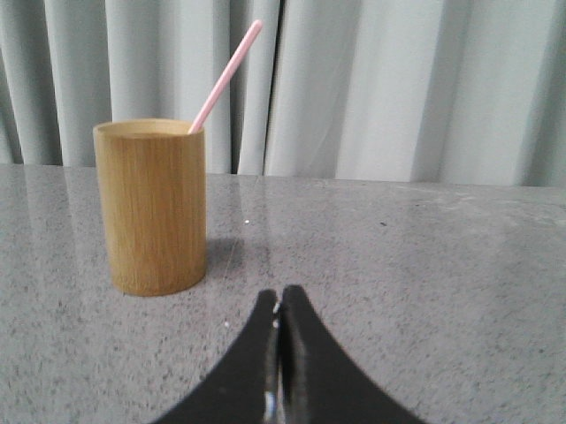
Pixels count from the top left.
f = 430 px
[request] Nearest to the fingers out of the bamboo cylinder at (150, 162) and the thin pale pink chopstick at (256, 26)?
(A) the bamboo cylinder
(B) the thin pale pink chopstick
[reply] A
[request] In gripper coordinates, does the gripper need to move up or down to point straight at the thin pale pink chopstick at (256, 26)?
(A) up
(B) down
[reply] A
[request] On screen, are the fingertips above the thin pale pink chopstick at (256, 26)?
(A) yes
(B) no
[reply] B
